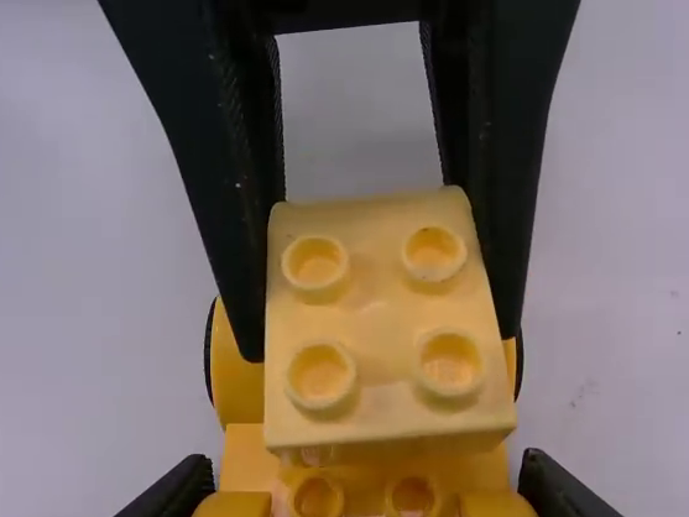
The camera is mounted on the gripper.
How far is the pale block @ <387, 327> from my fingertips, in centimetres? 4.0 centimetres.
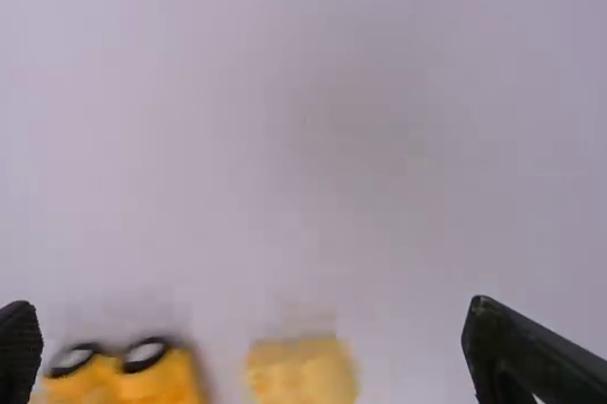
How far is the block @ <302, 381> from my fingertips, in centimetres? 13.0 centimetres.
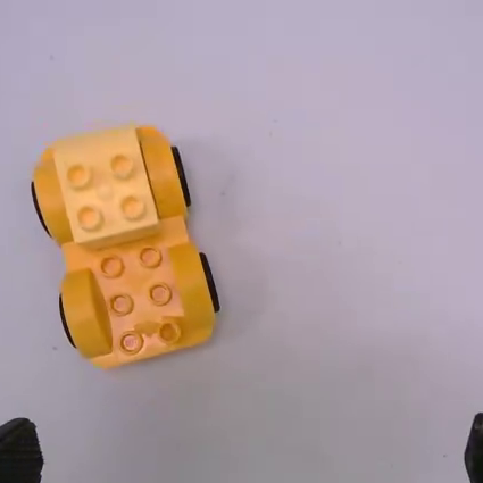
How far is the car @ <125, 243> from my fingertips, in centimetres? 11.2 centimetres.
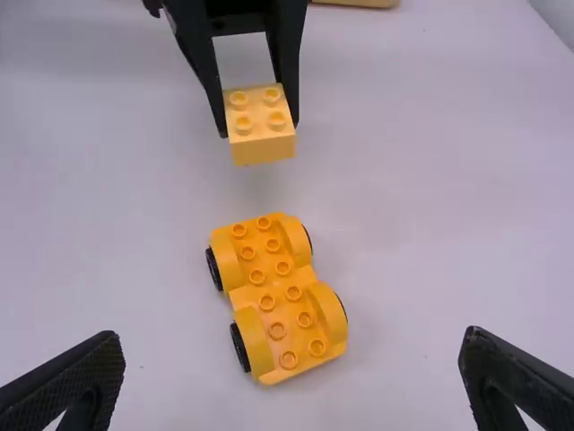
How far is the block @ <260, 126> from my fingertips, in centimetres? 11.3 centimetres.
